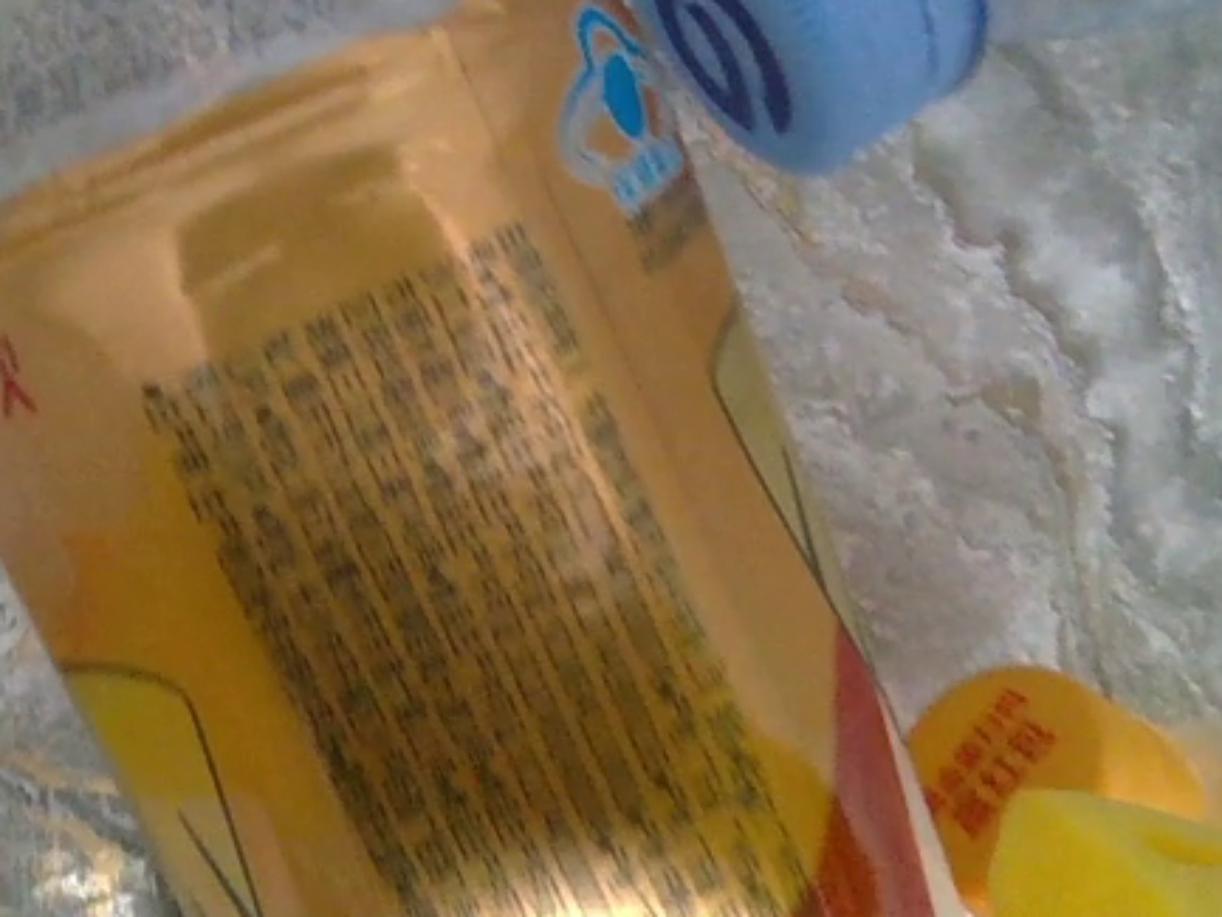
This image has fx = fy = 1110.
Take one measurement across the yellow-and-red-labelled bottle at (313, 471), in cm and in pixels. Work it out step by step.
True span ≈ 5.9 cm
Edge pixels: (16, 580), (740, 317)
Span in the image = sqrt((740 - 16)^2 + (580 - 317)^2) = 770 px
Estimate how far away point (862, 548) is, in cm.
15.5
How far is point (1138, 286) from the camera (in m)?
0.15
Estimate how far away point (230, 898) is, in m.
0.09
